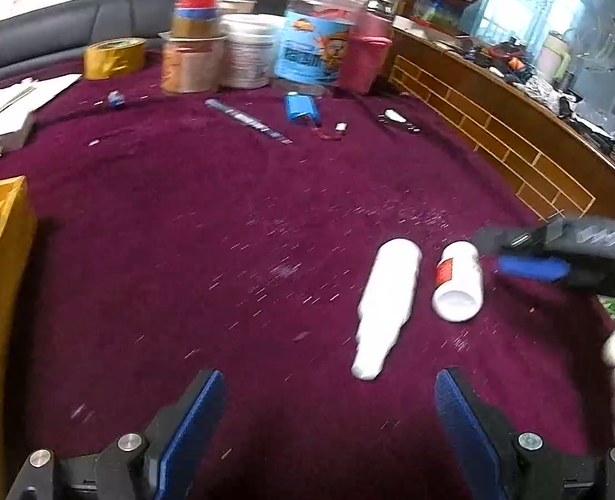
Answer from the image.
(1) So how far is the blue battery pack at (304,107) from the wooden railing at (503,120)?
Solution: Approximately 76.7 centimetres.
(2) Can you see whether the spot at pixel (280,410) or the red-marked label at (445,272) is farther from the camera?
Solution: I think the red-marked label at (445,272).
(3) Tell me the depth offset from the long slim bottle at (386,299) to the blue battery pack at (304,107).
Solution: Just about 20.1 centimetres.
